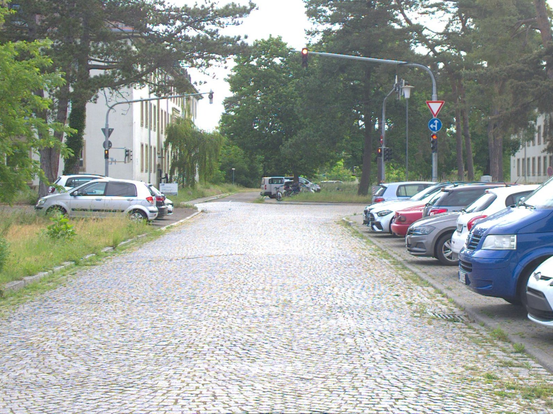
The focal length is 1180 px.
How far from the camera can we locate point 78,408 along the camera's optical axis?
8.02 m

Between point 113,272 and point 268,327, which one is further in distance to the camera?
point 113,272

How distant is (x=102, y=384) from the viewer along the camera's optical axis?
347 inches

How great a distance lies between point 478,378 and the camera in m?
9.58

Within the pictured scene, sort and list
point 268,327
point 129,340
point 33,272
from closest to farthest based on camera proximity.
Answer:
point 129,340 < point 268,327 < point 33,272

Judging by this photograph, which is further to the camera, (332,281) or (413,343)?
(332,281)

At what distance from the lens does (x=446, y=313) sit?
14.7 m

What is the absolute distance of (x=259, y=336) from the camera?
11.6 m

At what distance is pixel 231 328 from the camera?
12.2m

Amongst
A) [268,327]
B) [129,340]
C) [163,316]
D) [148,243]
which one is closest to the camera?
[129,340]

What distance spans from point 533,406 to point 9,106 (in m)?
28.9

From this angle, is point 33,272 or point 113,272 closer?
point 33,272

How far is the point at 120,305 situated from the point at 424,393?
21.3ft

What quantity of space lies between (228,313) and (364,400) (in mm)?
5336

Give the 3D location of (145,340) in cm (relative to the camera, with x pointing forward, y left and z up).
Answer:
(1127, 124, -126)

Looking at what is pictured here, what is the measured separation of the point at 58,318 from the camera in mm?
13533

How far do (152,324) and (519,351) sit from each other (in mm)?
3824

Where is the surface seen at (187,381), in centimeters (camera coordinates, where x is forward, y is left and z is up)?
(902, 67, -132)

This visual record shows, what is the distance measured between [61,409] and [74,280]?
36.0ft

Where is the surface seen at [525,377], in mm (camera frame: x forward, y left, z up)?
(9969, -2098, -1428)

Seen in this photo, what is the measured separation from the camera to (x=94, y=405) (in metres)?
8.04

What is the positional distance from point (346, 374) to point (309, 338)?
6.17 feet

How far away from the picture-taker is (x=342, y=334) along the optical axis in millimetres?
12108
